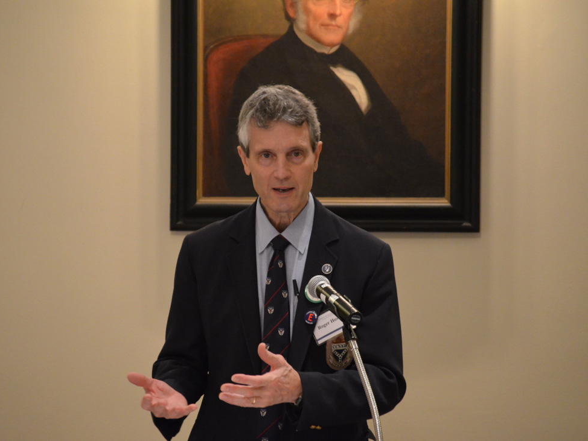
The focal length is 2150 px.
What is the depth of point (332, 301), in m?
3.991
